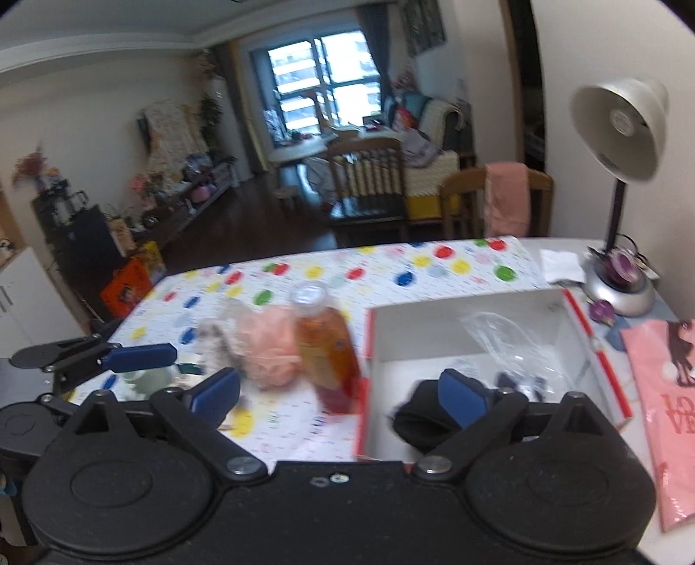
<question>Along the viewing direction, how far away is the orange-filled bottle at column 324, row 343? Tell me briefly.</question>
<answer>The orange-filled bottle at column 324, row 343 sits 342 millimeters from the camera.</answer>
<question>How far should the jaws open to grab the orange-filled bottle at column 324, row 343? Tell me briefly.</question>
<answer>The width across the orange-filled bottle at column 324, row 343 works out to 60 millimeters.</answer>
